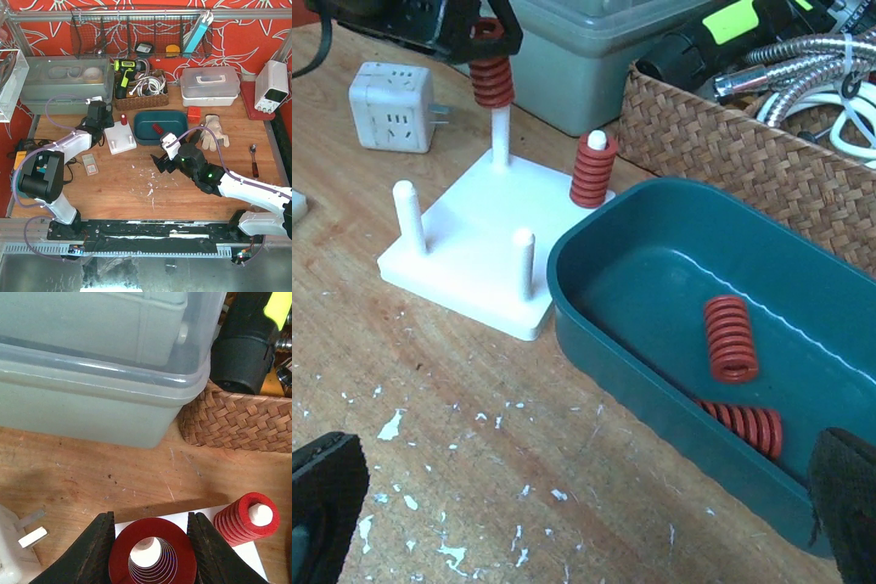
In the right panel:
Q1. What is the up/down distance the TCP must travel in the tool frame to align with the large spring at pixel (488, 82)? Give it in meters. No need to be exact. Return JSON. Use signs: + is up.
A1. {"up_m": 0.05}

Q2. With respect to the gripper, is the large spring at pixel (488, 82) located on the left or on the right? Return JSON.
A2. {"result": "left"}

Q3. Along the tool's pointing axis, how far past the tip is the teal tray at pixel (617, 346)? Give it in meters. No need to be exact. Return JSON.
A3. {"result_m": 0.13}

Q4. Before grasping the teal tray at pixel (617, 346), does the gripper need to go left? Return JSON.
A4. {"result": false}

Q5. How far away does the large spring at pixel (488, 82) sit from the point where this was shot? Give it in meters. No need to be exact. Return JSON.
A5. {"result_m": 0.33}

